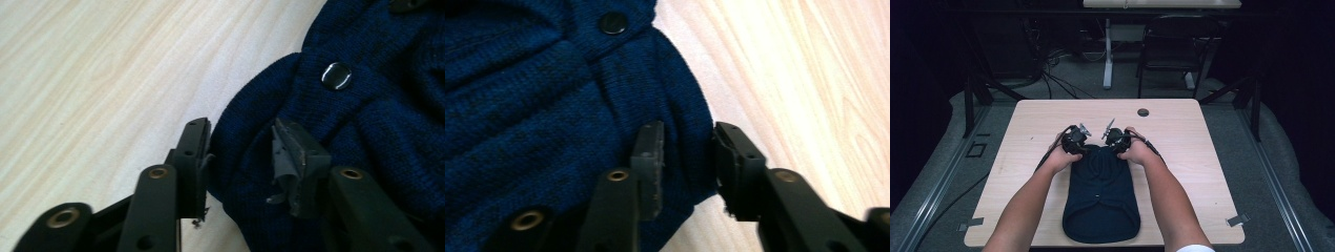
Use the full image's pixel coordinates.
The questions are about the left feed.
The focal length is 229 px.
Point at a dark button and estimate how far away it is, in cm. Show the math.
Location: (336, 76)
Edge pixels: (329, 89), (344, 64)
Span in pixels = sqrt((344 - 329)^2 + (89 - 64)^2) = 29 px
True span ≈ 1.2 cm
Depth = focal length * true span / span in pixels = 229 * 1.2 / 29 = 9.5 cm
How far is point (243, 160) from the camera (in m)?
0.10
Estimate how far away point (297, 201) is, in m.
0.08
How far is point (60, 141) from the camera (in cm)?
14.4
